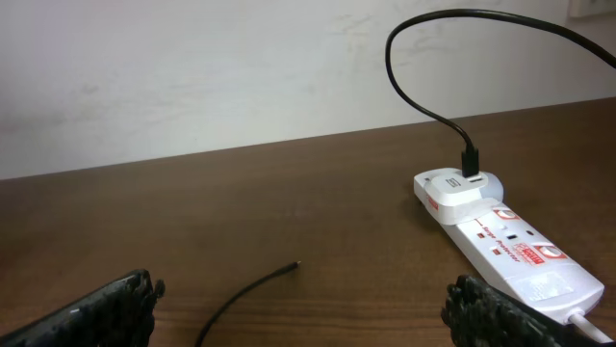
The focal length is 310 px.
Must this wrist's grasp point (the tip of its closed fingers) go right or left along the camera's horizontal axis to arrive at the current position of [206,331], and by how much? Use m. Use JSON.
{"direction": "left", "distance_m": 0.091}

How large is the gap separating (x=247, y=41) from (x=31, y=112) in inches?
20.54

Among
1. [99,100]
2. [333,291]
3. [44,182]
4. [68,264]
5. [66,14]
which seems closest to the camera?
[333,291]

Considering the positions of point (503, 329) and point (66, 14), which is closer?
point (503, 329)

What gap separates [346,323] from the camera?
266mm

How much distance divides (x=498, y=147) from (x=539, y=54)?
7.55 inches

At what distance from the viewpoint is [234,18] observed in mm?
536

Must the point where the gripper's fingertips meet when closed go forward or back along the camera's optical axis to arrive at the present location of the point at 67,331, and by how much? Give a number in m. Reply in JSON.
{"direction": "back", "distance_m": 0.033}

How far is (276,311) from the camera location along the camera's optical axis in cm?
29.1

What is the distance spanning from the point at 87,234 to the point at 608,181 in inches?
27.59

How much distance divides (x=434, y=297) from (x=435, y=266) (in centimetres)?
3.6

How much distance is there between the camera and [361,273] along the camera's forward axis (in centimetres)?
31.1

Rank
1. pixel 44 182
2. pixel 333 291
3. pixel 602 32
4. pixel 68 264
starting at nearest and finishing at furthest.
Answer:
1. pixel 333 291
2. pixel 68 264
3. pixel 602 32
4. pixel 44 182

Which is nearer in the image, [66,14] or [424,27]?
[424,27]

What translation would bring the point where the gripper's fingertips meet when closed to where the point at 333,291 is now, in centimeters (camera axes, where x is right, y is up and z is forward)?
(2.7, -7.9, 20.3)

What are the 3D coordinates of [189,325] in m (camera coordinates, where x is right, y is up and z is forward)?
(-0.111, -0.146, 0.296)

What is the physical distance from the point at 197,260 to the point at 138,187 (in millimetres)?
295

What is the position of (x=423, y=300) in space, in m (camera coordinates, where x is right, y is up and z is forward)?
(0.103, -0.111, 0.271)

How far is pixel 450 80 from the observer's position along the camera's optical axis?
1.792ft

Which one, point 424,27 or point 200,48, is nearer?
point 424,27

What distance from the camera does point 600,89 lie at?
20.61 inches

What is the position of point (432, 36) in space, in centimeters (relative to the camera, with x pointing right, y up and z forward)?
(21.1, 22.6, 51.5)

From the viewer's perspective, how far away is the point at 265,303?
302 mm

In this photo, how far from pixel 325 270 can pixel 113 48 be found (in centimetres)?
57.5

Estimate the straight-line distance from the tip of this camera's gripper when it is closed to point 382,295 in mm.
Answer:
216

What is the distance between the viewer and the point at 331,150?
1.846ft

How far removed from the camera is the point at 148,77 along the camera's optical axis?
1.991ft
